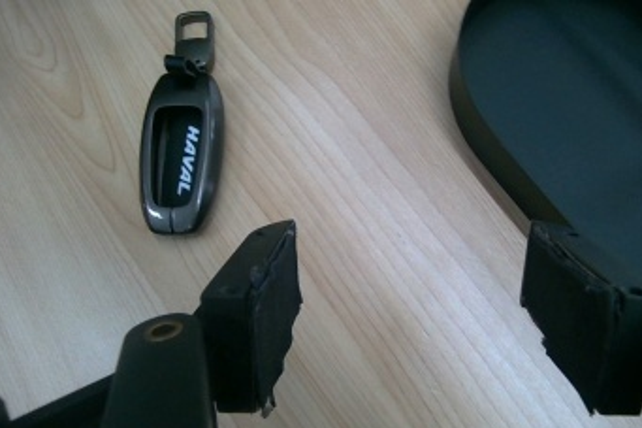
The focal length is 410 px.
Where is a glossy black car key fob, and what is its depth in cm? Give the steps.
Location: (183, 119)
Endpoints: (146, 120), (223, 125)
Apparent span = sqrt((223 - 146)^2 + (125 - 120)^2) = 77 px
True span: about 3.8 cm
Distance from the camera = focal length * true span / apparent span = 410 * 3.8 / 77 = 20.2 cm
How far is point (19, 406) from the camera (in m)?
0.19
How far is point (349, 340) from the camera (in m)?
0.20
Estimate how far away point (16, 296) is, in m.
0.20
